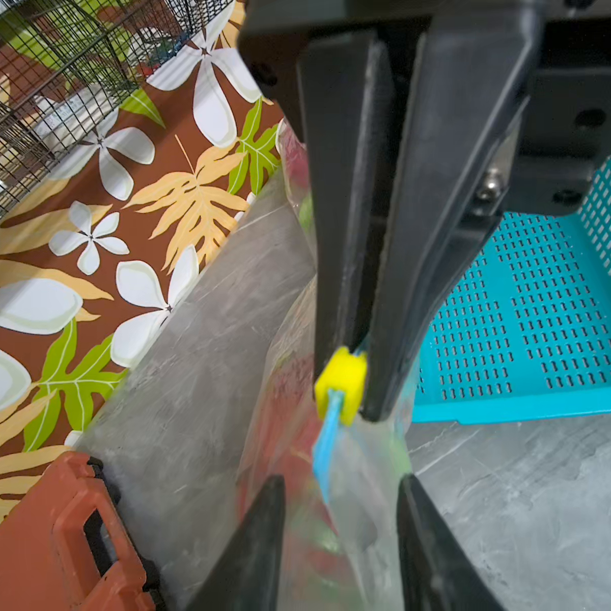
Please report the distance between the fingertips and the tray @ column 593, row 296. (Unit: centimetres)
~38.5 centimetres
Please report the distance between the fingertips and the yellow hard-plastic slider @ column 341, row 383. (Unit: centimetres)
~3.9 centimetres
